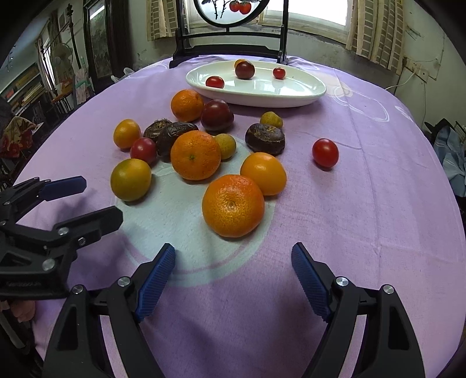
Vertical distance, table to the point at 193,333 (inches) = 0.0
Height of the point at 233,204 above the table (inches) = 1.1
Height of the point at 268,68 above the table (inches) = 0.8
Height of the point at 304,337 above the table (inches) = 0.0
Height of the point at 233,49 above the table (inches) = 1.7
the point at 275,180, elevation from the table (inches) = 0.7
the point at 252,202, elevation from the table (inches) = 1.1
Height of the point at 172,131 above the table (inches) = 1.2
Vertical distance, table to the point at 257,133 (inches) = 0.8
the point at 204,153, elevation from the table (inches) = 1.1
